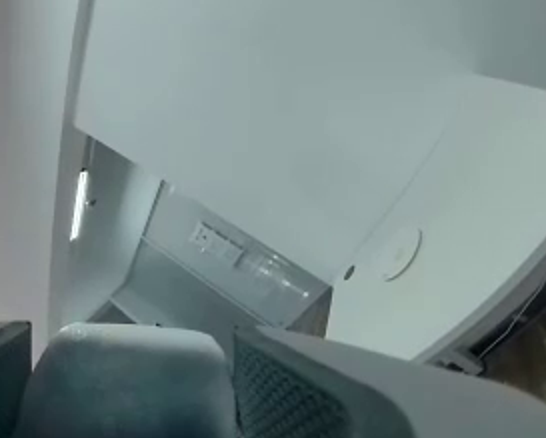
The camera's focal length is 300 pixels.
### The point at x=245, y=309 — depth?
4.87 metres

### Does the point at x=67, y=265 or the point at x=331, y=255 sit farther from the camera?
The point at x=67, y=265

### Guess how far the point at x=251, y=37 is from the lens.
0.96 metres

### Report the depth value at the point at x=135, y=95.
1.15 metres

### Seen from the camera, which is farther off, the point at x=341, y=253 or the point at x=277, y=277?
The point at x=277, y=277

### Quick check: how far is the point at x=67, y=265 from the point at x=245, y=309?
3.15 metres

